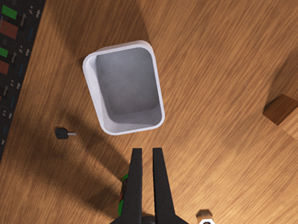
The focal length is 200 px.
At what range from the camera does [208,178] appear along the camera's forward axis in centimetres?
50.0

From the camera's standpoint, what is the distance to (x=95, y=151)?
1.519ft

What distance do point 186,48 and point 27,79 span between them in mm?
315

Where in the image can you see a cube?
(285, 115)

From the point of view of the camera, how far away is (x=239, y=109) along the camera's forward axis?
42.7 cm

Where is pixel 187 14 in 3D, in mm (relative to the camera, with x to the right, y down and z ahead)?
(67, -172, 352)

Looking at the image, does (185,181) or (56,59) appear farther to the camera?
(185,181)

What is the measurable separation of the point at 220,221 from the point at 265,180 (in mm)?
174

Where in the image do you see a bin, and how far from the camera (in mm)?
(125, 87), 400 mm

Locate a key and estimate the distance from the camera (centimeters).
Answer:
(63, 133), 43.9 centimeters

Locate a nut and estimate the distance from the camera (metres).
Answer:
(204,218), 0.531 metres

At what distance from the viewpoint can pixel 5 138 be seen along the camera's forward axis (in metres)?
1.45

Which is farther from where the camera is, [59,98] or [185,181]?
[185,181]

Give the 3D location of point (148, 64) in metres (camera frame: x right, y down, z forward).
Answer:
(-0.002, -0.091, 0.382)

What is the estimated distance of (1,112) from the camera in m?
1.36

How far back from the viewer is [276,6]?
35.0cm

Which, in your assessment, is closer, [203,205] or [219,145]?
[219,145]

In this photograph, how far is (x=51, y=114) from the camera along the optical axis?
0.42 m

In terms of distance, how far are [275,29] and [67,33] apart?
37.9 centimetres

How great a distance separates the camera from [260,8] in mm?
350

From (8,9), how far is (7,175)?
1.06m
